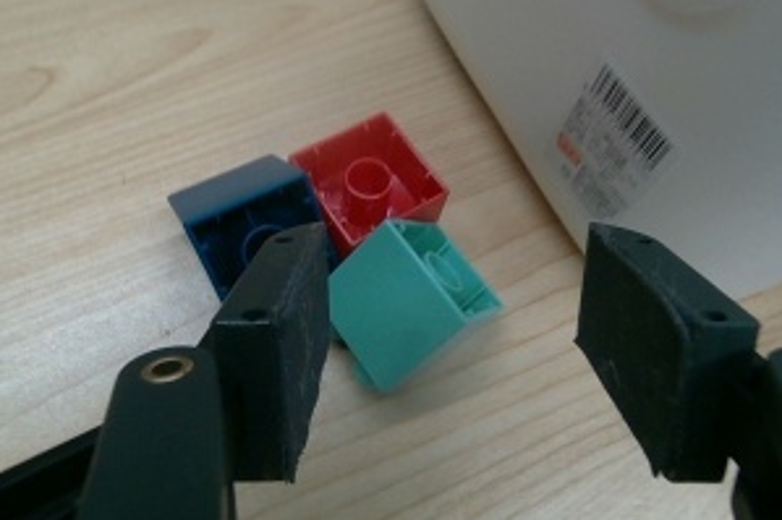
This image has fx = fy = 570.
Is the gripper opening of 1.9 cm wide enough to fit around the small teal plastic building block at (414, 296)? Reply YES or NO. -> NO
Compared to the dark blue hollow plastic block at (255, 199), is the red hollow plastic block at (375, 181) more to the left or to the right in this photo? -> right
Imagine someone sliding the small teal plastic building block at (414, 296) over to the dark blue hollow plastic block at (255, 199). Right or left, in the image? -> left
